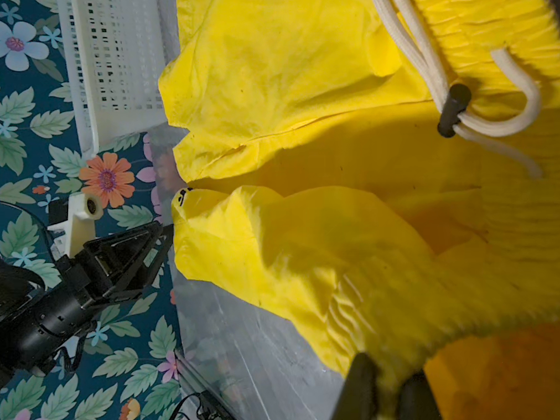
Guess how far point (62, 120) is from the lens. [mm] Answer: 843
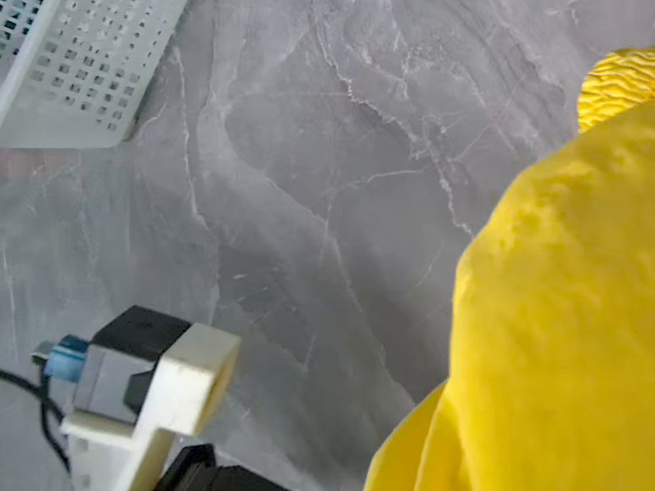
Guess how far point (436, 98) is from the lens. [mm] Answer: 357
